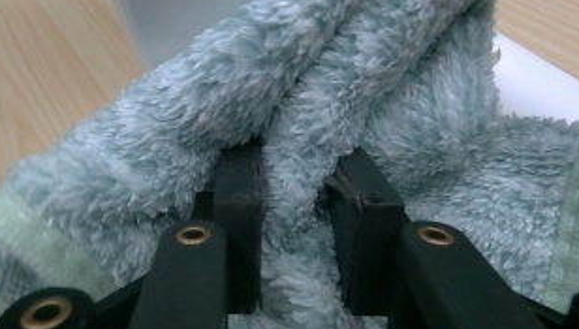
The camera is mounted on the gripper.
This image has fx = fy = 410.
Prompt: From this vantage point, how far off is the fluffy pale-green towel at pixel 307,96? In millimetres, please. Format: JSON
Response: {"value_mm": 85}

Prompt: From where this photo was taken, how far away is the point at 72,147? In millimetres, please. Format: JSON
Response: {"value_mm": 76}

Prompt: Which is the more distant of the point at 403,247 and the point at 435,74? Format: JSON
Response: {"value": "point at 435,74"}

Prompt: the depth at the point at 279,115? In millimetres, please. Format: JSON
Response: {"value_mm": 87}

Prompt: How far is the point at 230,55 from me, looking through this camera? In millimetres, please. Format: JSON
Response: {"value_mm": 77}

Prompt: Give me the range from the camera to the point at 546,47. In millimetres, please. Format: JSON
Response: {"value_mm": 198}

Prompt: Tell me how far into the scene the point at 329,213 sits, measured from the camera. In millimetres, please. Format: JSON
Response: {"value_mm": 90}

